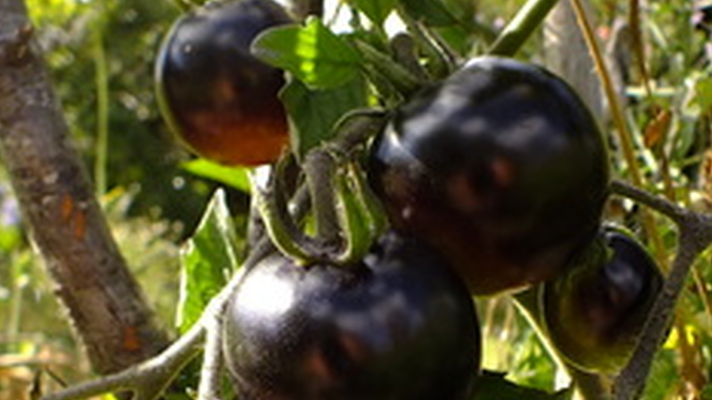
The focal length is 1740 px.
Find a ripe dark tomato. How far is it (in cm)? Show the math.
Position in the image: (352, 355)
Edge pixels: (227, 367), (478, 340)
Size in pixels = √((478 − 227)² + (367 − 340)²) = 252 px
Physical size ≈ 3.2 cm
Distance = focal length × physical size ÷ size in pixels = 1740 × 3.2 ÷ 252 = 22.1 cm
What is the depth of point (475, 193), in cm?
23.2
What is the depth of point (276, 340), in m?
0.224
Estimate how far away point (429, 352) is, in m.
0.223
